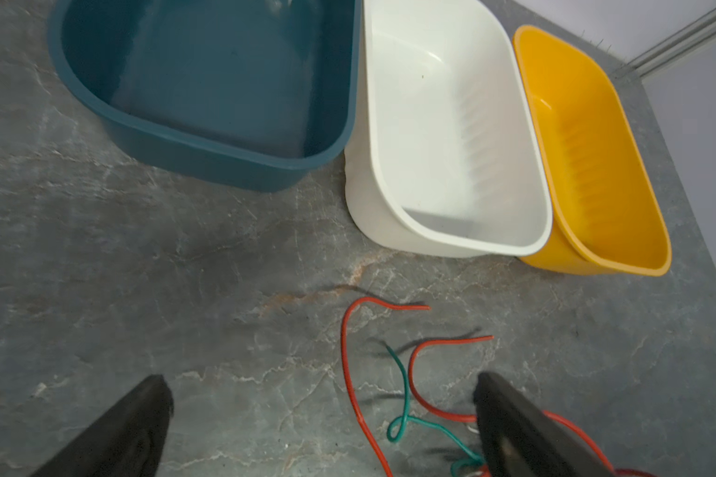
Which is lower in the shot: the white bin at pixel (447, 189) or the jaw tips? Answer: the jaw tips
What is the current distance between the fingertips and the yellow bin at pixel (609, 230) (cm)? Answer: around 40.6 cm
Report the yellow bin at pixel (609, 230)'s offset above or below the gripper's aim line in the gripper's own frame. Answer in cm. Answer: 7.9 cm down
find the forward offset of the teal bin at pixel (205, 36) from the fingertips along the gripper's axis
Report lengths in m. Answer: around 0.227 m
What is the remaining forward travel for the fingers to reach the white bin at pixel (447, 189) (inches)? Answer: around 8.6 in
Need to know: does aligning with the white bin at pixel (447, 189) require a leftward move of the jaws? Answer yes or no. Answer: no
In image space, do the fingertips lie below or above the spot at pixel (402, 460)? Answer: above
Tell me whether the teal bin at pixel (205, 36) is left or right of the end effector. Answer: left
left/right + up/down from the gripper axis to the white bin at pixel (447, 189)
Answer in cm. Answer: 13.1 cm right / 2.8 cm down
